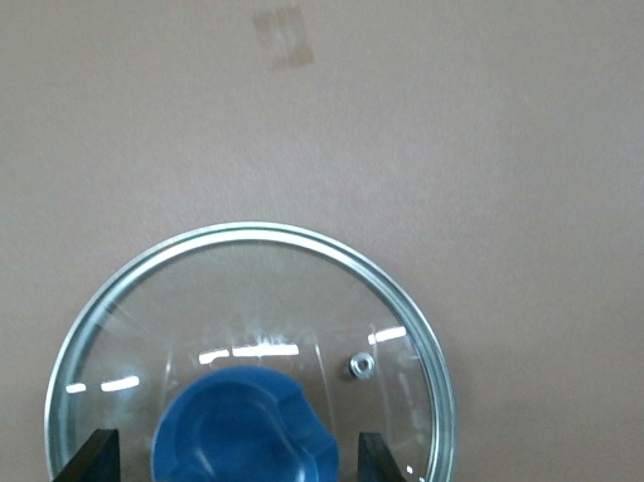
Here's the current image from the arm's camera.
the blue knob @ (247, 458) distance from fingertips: 7 mm
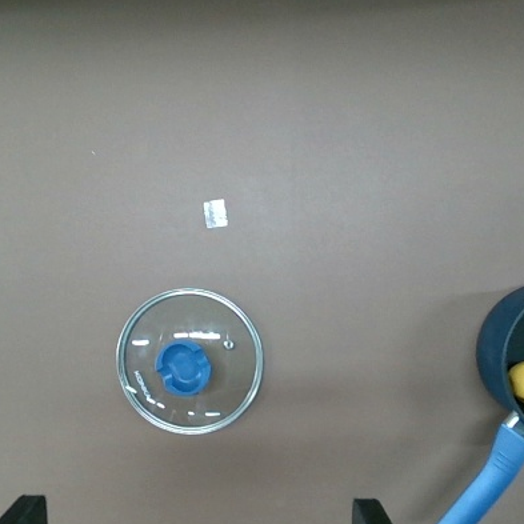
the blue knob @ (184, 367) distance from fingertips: 396 mm
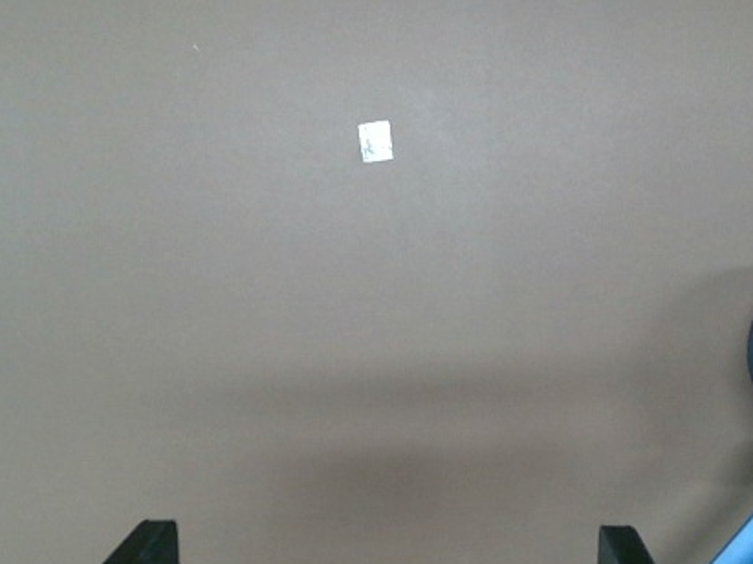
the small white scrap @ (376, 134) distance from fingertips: 433 mm
